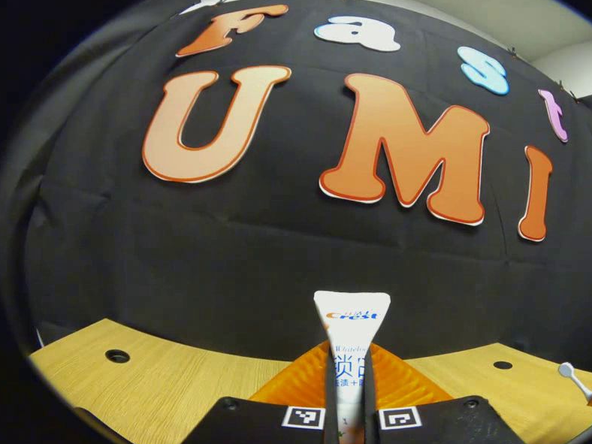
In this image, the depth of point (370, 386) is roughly 7.0 cm.
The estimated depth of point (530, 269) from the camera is 43.0 cm.
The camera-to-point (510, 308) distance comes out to 43.2 cm.
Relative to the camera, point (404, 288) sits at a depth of 43.1 cm.
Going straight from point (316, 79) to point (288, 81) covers 5.9 cm.
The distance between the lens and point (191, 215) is 43.3 cm.
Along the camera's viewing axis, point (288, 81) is 43.1 cm out.
